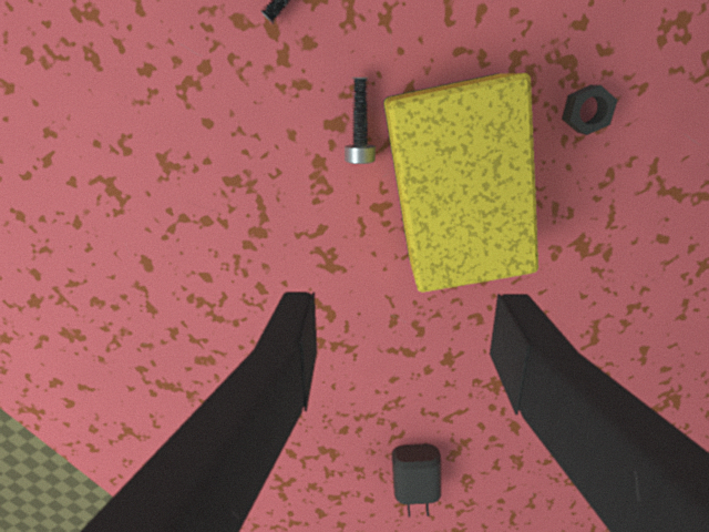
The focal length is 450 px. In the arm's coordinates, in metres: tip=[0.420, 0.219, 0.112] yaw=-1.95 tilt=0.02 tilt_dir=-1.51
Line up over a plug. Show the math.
Plug: pixel (417, 474)
Going straight down, the gripper lands at: (380, 198)
Offset right in the picture ≈ 0.026 m
Offset up in the picture ≈ -0.173 m
Picture right, in the arm's axes = (cos(yaw), sin(yaw)) = (cos(-1.95), sin(-1.95)) = (-0.370, -0.929)
Picture up, in the arm's axes = (-sin(yaw), cos(yaw)) = (0.929, -0.370)
Move = offset right × picture right + offset up × picture up = 0.026 × (-0.370, -0.929) + (-0.173) × (0.929, -0.370) = (-0.170, 0.040) m
New position = tip + move = (0.420, 0.219) + (-0.170, 0.040) = (0.250, 0.259) m
Distance to move = √((-0.170)² + 0.040²) = 0.175 m
Already lined up (within 0.02 m)? 0.175 ≥ 0.02, so no
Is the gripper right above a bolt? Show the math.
Bolt: pixel (360, 128)
Going straight down, the gripper lands at: (380, 198)
Offset right in the picture ≈ -0.010 m
Offset up in the picture ≈ 0.036 m
Picture right, in the arm's axes = (cos(yaw), sin(yaw)) = (cos(-1.95), sin(-1.95)) = (-0.370, -0.929)
Picture up, in the arm's axes = (-sin(yaw), cos(yaw)) = (0.929, -0.370)
Move = offset right × picture right + offset up × picture up = -0.010 × (-0.370, -0.929) + 0.036 × (0.929, -0.370) = (0.037, -0.004) m
New position = tip + move = (0.420, 0.219) + (0.037, -0.004) = (0.457, 0.215) m
Distance to move = √(0.037² + (-0.004)²) = 0.037 m
Lined up (within 0.02 m)? 0.037 ≥ 0.02, so no
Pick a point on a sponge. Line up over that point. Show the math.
Sponge: pixel (466, 180)
Going straight down, the gripper lands at: (380, 198)
Offset right in the picture ≈ 0.035 m
Offset up in the picture ≈ 0.018 m
Picture right, in the arm's axes = (cos(yaw), sin(yaw)) = (cos(-1.95), sin(-1.95)) = (-0.370, -0.929)
Picture up, in the arm's axes = (-sin(yaw), cos(yaw)) = (0.929, -0.370)
Move = offset right × picture right + offset up × picture up = 0.035 × (-0.370, -0.929) + 0.018 × (0.929, -0.370) = (0.004, -0.039) m
New position = tip + move = (0.420, 0.219) + (0.004, -0.039) = (0.424, 0.180) m
Distance to move = √(0.004² + (-0.039)²) = 0.039 m
Already lined up (within 0.02 m)? 0.039 ≥ 0.02, so no
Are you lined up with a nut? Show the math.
Nut: pixel (600, 114)
Going straight down, the gripper lands at: (380, 198)
Offset right in the picture ≈ 0.103 m
Offset up in the picture ≈ 0.041 m
Picture right, in the arm's axes = (cos(yaw), sin(yaw)) = (cos(-1.95), sin(-1.95)) = (-0.370, -0.929)
Picture up, in the arm's axes = (-sin(yaw), cos(yaw)) = (0.929, -0.370)
Move = offset right × picture right + offset up × picture up = 0.103 × (-0.370, -0.929) + 0.041 × (0.929, -0.370) = (0.000, -0.111) m
New position = tip + move = (0.420, 0.219) + (0.000, -0.111) = (0.420, 0.108) m
Distance to move = √(0.000² + (-0.111)²) = 0.111 m
Lined up (within 0.02 m)? 0.111 ≥ 0.02, so no
